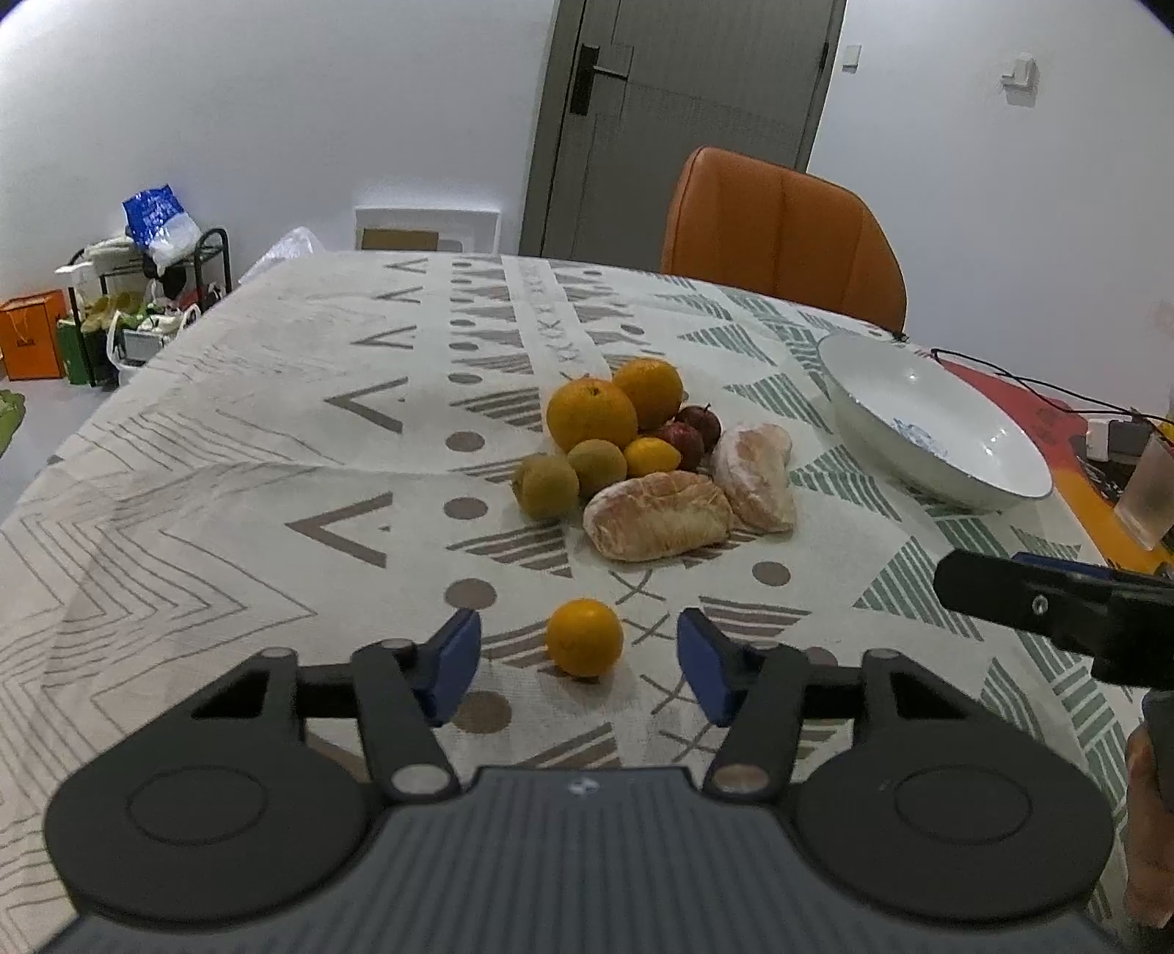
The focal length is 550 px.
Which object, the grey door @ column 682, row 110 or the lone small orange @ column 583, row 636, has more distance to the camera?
The more distant is the grey door.

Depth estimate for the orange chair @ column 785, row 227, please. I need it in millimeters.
Somewhere near 778 millimeters.

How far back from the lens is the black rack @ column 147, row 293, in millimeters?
Depth: 1284 millimeters.

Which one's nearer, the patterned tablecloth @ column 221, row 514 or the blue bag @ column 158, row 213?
The patterned tablecloth, I think.

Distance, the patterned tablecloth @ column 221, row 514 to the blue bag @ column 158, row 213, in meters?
1.76 meters or so.

